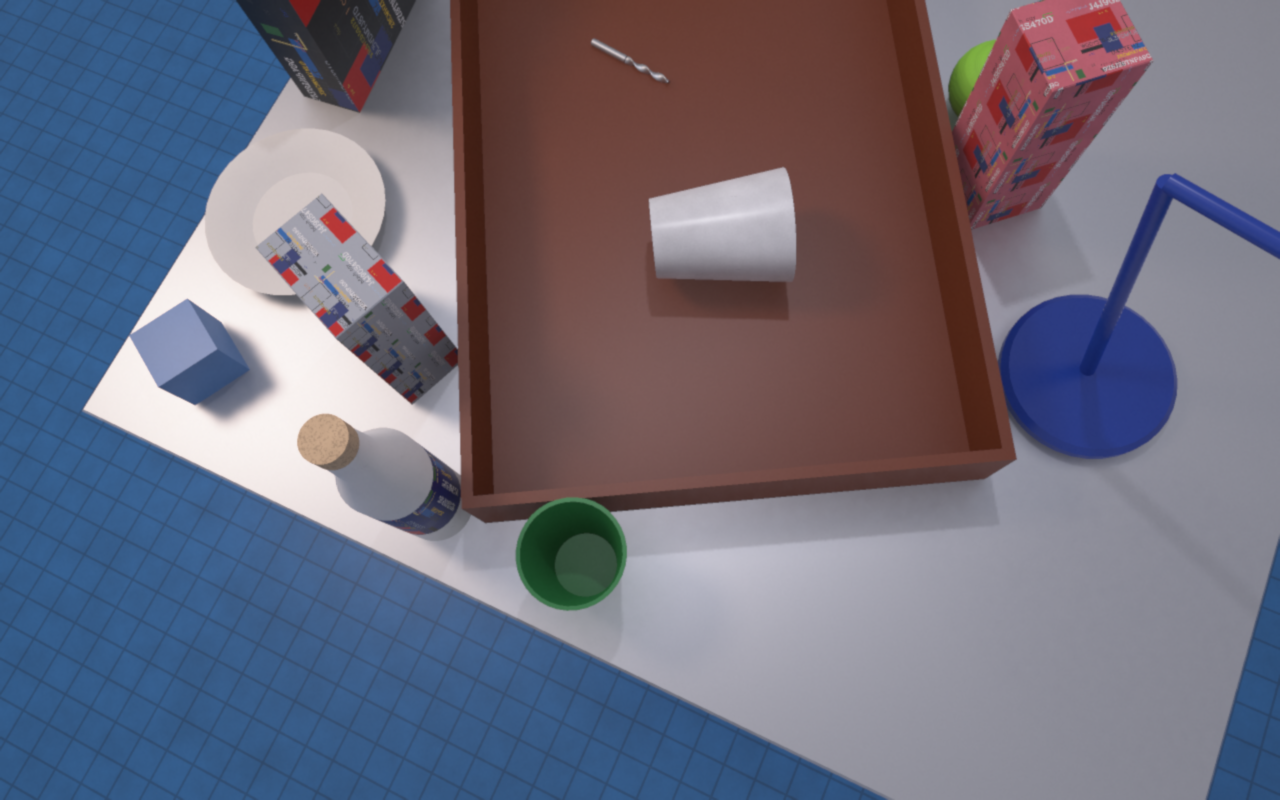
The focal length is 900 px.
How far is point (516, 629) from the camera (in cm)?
149.6
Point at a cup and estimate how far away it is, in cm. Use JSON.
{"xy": [727, 230], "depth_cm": 69.0}
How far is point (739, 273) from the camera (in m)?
0.71
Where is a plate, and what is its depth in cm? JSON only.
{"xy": [282, 192], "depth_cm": 81.7}
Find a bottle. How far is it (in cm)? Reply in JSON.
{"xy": [386, 476], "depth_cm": 56.7}
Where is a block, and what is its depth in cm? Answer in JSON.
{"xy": [189, 352], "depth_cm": 72.3}
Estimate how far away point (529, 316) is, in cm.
76.9
